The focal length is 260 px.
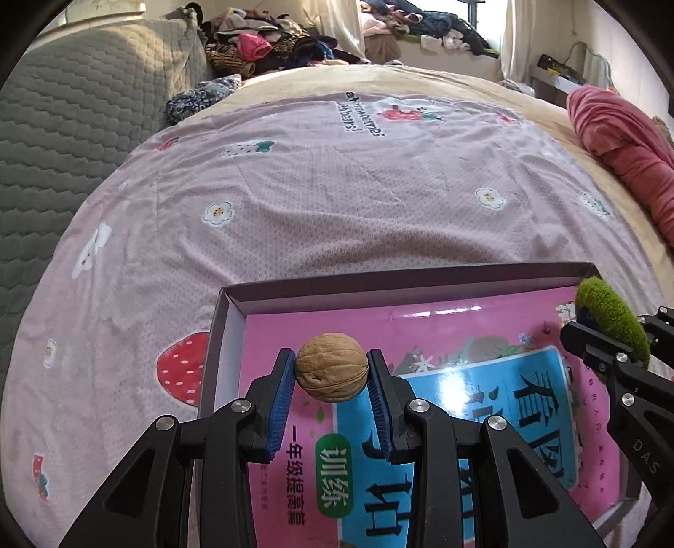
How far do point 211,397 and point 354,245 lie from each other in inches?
5.52

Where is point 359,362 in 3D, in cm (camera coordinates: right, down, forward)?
(1.1, 3.1, 10.7)

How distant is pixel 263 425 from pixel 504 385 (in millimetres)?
146

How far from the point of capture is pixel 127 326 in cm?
17.4

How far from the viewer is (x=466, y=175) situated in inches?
9.45

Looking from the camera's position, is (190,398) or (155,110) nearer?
(190,398)

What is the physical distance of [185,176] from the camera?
289 millimetres

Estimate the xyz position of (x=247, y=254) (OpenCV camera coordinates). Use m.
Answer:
(-0.070, -0.028, 0.203)

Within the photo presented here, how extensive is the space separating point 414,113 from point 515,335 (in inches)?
16.19

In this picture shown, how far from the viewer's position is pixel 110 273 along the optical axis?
8.23 inches

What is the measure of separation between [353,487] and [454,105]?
0.656m

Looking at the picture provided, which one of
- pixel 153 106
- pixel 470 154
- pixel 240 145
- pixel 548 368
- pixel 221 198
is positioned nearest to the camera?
pixel 548 368

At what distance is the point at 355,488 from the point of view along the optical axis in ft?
0.365

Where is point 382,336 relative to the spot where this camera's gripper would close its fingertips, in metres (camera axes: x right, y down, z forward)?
(0.031, -0.005, 0.029)

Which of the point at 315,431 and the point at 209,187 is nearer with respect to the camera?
the point at 315,431

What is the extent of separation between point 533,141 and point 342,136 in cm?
37.8

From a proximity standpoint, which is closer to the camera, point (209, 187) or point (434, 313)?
point (434, 313)

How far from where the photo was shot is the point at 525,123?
1.279ft

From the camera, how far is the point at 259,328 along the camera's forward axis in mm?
167

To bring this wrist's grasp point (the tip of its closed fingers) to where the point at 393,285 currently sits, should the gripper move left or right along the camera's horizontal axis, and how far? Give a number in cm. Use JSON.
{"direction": "right", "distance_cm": 3.8}

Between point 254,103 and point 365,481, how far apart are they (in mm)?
781

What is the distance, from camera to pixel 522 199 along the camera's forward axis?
216mm

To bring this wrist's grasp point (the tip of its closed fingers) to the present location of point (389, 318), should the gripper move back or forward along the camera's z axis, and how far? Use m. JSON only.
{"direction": "forward", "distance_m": 0.034}

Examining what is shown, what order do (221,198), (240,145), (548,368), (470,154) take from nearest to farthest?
(548,368) → (221,198) → (470,154) → (240,145)

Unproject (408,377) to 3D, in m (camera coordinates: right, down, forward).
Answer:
(0.045, 0.053, 0.144)

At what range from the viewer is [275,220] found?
215 mm

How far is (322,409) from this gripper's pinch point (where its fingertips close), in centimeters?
3.6
